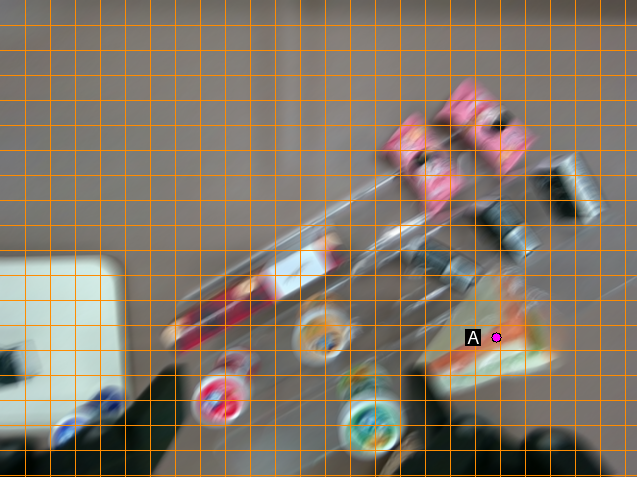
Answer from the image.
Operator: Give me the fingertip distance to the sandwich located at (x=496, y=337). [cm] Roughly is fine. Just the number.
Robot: 25
